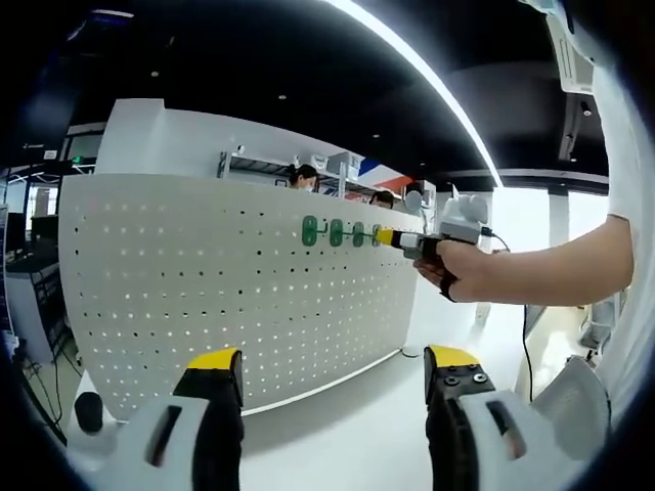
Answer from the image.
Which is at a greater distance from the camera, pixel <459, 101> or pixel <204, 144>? Pixel <204, 144>.
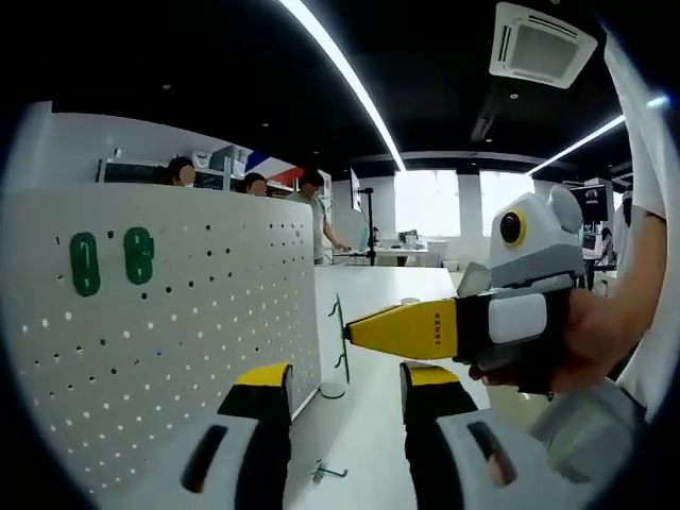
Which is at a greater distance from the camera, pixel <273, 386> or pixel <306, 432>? Pixel <306, 432>.
